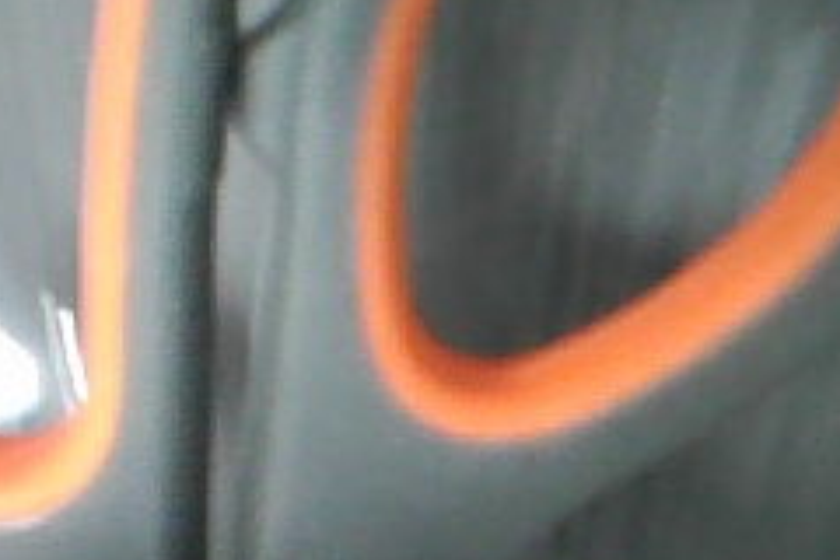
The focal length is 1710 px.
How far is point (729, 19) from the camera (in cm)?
15.3
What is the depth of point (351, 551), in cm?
10.0
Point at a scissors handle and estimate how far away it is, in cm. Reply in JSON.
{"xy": [414, 460], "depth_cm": 9.7}
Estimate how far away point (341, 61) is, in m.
0.09
